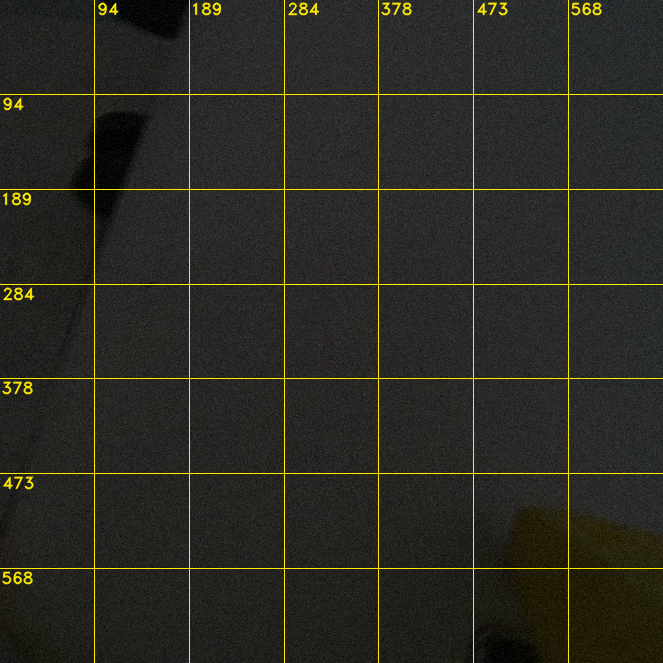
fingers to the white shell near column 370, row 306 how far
0.046 m
